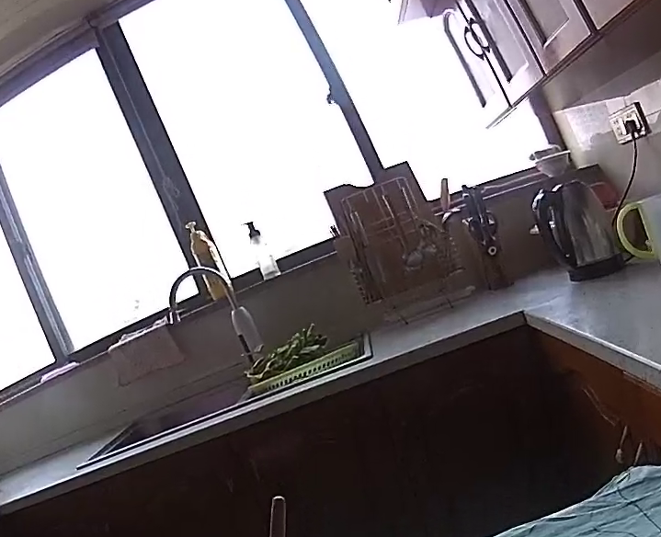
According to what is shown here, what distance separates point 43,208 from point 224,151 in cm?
74.1

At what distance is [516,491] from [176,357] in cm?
111.9

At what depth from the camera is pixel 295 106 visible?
6.427 feet

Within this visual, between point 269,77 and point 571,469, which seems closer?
point 571,469

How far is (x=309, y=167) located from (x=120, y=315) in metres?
0.868

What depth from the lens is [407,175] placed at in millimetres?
1709

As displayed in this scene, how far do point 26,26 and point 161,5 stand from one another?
0.508 m

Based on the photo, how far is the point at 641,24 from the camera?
2.830ft

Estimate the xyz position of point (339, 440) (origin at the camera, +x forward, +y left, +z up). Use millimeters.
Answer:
(1196, -23, -374)

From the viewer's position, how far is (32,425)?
6.023 ft

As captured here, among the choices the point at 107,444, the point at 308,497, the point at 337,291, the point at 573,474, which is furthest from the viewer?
the point at 337,291

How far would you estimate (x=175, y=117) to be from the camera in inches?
77.73

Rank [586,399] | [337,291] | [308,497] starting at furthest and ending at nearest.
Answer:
1. [337,291]
2. [308,497]
3. [586,399]

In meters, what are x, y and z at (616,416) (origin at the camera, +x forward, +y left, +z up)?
(0.790, -0.455, -0.200)

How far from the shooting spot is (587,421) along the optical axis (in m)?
0.942

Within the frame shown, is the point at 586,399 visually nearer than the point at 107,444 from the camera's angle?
Yes

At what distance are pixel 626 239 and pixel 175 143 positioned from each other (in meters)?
1.533

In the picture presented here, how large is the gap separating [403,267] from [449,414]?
0.483m

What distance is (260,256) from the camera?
1.826 meters

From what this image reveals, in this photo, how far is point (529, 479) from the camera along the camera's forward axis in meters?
1.175

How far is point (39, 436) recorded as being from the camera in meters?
1.830

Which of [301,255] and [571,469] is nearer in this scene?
[571,469]

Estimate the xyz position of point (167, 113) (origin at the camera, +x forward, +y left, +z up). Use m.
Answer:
(1.975, 0.565, 0.592)
